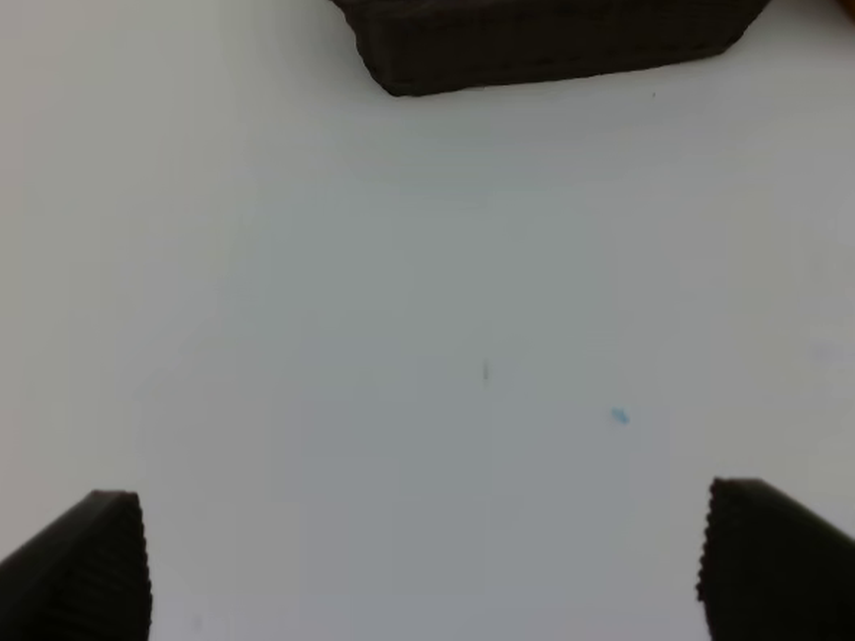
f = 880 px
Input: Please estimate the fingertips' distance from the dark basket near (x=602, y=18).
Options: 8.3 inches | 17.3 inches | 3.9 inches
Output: 17.3 inches
